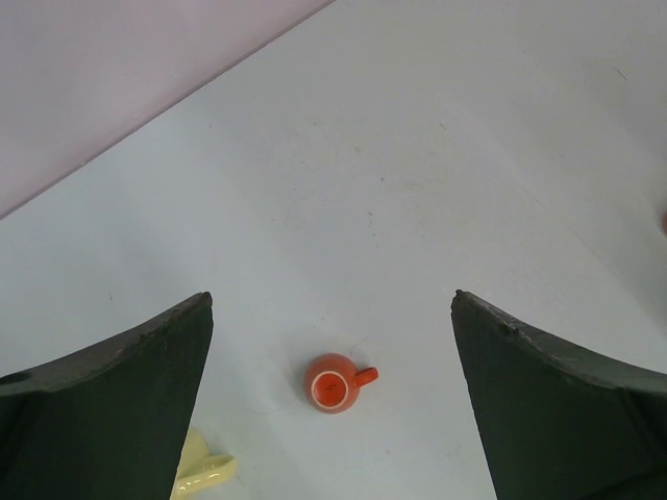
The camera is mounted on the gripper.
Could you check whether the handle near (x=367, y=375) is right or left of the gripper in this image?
right

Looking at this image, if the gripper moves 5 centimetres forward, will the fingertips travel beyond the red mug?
no

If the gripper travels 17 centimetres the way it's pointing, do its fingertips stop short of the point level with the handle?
no

